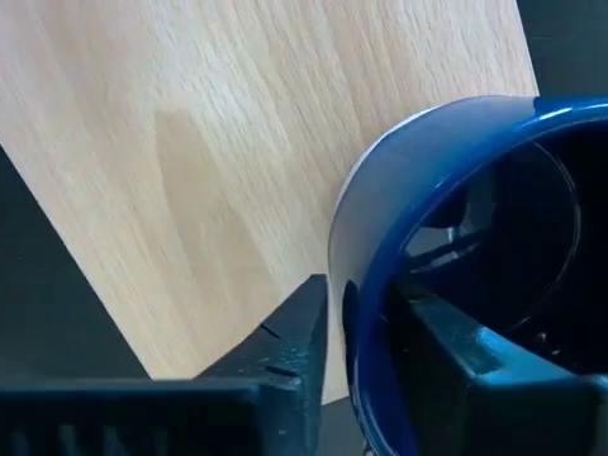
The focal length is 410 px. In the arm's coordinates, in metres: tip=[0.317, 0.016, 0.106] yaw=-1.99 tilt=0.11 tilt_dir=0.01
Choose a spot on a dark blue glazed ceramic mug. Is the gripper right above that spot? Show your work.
Dark blue glazed ceramic mug: pixel (519, 253)
Where the gripper would land: (367, 299)
Error right in the image ≈ 0.065 m
Error up in the image ≈ -0.007 m (measured parallel to the ground, though from here the point appears above the landing spot)
Image right, in the arm's axes = (cos(yaw), sin(yaw)) = (cos(-1.99), sin(-1.99)) = (-0.407, -0.913)
Image up, in the arm's axes = (-sin(yaw), cos(yaw)) = (0.913, -0.407)
Move = error right · image right + error up · image up = 0.065 · (-0.407, -0.913) + (-0.007) · (0.913, -0.407) = (-0.033, -0.056) m
Target = tip + move = (0.317, 0.016) + (-0.033, -0.056) = (0.284, -0.040) m
Length of the move = √((-0.033)² + (-0.056)²) = 0.065 m
Lined up (within 0.02 m)? 0.065 ≥ 0.02, so no
